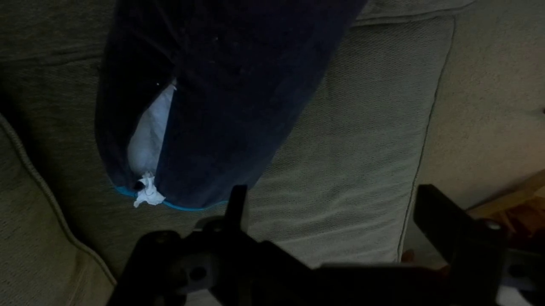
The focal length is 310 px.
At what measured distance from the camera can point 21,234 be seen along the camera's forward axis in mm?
310

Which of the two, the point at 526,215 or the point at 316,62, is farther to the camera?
the point at 526,215

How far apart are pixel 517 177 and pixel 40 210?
5.817 ft

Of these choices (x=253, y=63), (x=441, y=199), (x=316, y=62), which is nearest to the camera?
(x=441, y=199)

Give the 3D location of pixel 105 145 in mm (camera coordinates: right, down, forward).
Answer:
(-131, -7, 241)

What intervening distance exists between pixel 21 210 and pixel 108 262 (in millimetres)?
194

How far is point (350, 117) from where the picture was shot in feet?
1.457

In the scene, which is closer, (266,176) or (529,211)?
(266,176)

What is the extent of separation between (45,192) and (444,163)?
1.334m

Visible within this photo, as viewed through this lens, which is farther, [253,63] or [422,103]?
[422,103]

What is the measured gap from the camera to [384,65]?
0.415m

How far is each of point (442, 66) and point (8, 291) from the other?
0.574m

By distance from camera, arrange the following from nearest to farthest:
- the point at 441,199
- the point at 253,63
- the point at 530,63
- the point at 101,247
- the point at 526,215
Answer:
the point at 441,199, the point at 253,63, the point at 101,247, the point at 530,63, the point at 526,215

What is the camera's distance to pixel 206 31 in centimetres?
18.9

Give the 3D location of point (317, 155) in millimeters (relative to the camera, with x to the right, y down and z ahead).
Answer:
(64, 0, 466)

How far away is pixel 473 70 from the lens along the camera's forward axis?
1.019m

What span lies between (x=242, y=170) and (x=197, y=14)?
0.424ft

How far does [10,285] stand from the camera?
0.294 meters

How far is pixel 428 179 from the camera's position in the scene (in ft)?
4.350

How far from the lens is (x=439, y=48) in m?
0.429

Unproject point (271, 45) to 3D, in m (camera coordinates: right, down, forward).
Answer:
(-0.003, -0.071, 0.202)

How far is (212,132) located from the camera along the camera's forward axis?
0.232 meters

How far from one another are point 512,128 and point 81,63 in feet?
4.788
